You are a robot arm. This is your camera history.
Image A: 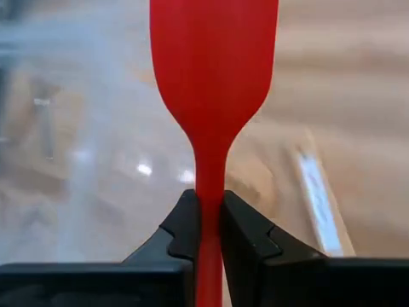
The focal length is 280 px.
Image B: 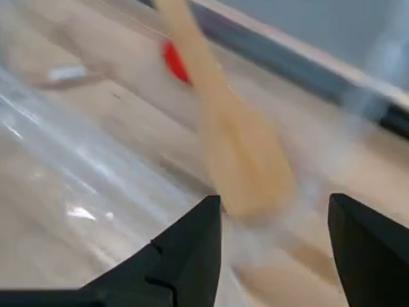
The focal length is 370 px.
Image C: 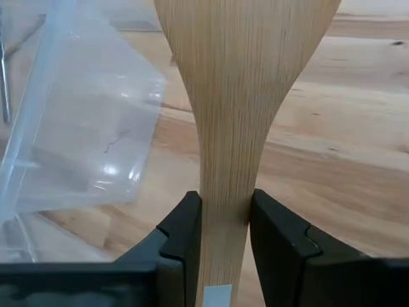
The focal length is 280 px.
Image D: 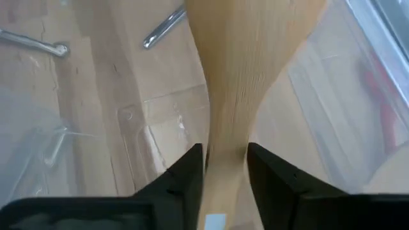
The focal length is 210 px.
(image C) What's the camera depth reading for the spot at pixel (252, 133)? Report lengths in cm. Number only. 8.9
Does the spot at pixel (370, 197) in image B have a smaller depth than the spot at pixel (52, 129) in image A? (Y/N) Y.
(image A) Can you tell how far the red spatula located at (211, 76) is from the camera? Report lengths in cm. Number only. 7.8
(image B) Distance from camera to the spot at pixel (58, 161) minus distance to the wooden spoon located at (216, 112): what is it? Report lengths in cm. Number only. 9.4
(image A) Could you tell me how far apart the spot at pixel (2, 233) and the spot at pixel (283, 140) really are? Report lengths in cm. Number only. 56.1
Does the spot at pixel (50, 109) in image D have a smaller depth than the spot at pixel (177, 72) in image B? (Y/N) Y.
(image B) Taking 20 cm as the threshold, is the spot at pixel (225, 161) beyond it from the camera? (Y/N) Y.
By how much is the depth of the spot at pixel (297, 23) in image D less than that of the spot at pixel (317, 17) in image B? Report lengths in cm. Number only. 27.2
